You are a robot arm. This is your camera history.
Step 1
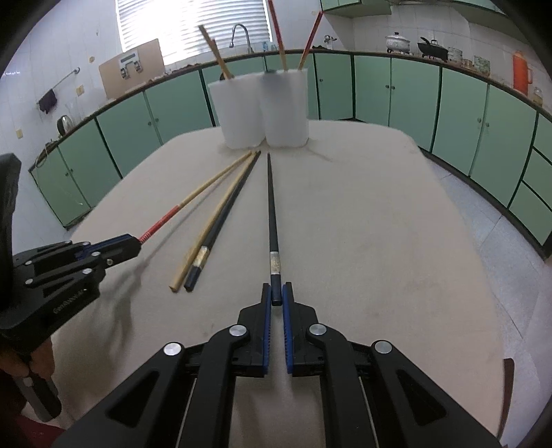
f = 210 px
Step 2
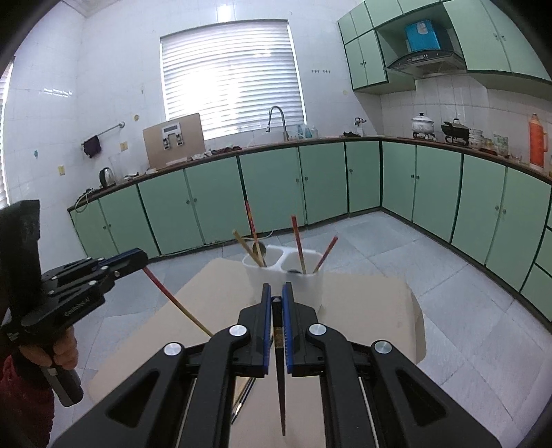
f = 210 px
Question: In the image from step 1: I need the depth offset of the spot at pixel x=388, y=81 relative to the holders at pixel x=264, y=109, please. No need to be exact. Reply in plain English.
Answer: The distance from the camera to the spot at pixel x=388, y=81 minus the distance to the holders at pixel x=264, y=109 comes out to 0.92m.

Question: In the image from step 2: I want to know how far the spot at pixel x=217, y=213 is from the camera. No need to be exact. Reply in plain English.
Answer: The spot at pixel x=217, y=213 appears at a camera distance of 1.70m.

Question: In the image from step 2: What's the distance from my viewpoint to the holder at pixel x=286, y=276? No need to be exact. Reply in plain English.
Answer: The camera is separated from the holder at pixel x=286, y=276 by 0.36m.

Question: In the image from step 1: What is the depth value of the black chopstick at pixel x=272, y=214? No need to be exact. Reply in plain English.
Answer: The depth of the black chopstick at pixel x=272, y=214 is 0.19m.

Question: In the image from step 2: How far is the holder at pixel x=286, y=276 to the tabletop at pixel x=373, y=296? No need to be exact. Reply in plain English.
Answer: The tabletop at pixel x=373, y=296 lies at a distance from the holder at pixel x=286, y=276 of about 0.22m.

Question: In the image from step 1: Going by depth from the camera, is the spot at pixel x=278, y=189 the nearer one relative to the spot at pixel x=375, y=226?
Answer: No.

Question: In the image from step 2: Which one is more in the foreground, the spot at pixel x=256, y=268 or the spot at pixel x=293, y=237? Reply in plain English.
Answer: Of the two, the spot at pixel x=256, y=268 and the spot at pixel x=293, y=237, the one nearest the camera is the spot at pixel x=256, y=268.

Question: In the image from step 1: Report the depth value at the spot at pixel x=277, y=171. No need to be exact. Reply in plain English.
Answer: The estimated depth of the spot at pixel x=277, y=171 from the camera is 0.26m.

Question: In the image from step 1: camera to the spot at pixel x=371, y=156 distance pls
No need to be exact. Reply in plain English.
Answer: The range from the camera to the spot at pixel x=371, y=156 is 0.26m.

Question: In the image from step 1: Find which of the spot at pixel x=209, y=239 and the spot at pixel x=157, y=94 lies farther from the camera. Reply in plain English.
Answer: Given the spot at pixel x=209, y=239 and the spot at pixel x=157, y=94, the farther one from the lens is the spot at pixel x=157, y=94.

